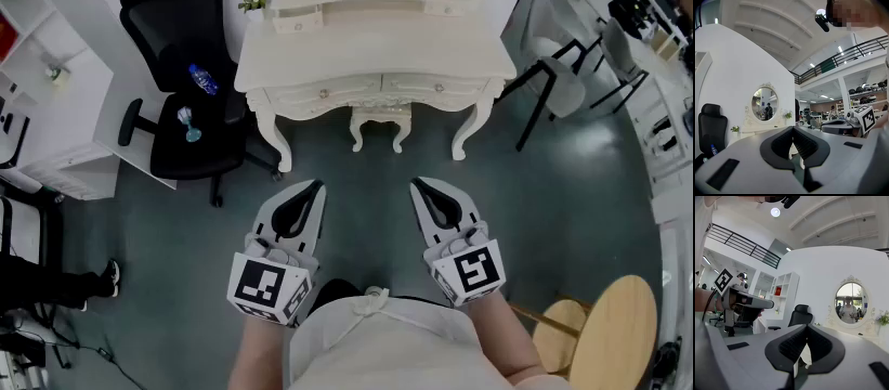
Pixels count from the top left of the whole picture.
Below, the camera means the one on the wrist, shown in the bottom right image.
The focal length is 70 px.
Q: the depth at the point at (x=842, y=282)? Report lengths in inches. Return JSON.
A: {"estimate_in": 30.3}
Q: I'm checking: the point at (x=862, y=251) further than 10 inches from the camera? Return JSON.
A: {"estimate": true}
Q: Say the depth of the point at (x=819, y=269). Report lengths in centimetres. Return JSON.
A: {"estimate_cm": 125.9}
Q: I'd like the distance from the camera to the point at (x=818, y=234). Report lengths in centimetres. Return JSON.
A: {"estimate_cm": 346.1}
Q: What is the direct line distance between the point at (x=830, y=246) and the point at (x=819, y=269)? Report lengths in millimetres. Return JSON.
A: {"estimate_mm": 694}
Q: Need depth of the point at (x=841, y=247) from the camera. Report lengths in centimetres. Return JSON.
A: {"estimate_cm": 95.5}
